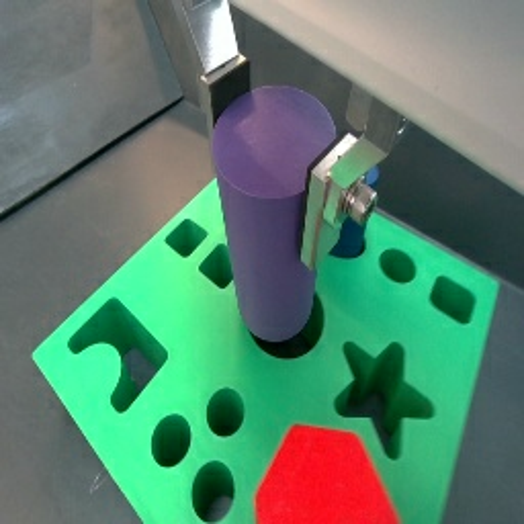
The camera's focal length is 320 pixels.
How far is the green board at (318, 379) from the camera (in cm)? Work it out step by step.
True size ≈ 25.7 cm
Opposite edges: (58, 328), (468, 409)
Apparent size = √((468 − 58)² + (409 − 328)²) = 418 px
Distance = focal length × true size / apparent size = 320 × 25.7 / 418 = 19.7 cm
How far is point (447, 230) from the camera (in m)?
0.306
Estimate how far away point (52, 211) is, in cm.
35.4
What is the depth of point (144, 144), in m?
0.421
